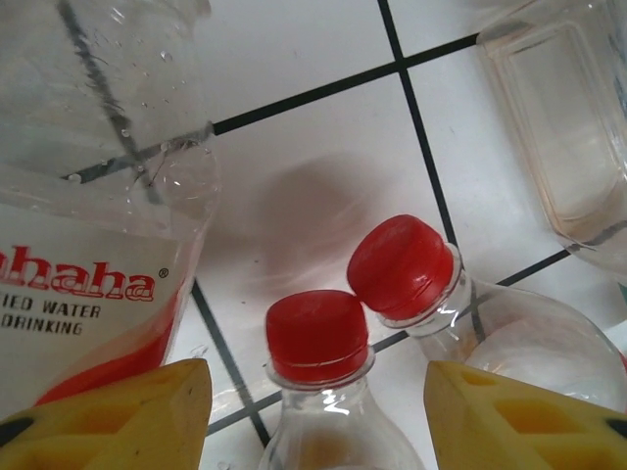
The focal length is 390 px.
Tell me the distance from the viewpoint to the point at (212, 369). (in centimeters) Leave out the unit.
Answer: 14.1
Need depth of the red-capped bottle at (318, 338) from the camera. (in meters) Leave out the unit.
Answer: 0.102
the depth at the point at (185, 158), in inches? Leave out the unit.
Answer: 5.1
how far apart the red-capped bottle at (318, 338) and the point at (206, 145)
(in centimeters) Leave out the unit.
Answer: 7.4
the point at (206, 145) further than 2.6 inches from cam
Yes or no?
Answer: Yes
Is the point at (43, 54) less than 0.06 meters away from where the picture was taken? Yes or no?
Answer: No
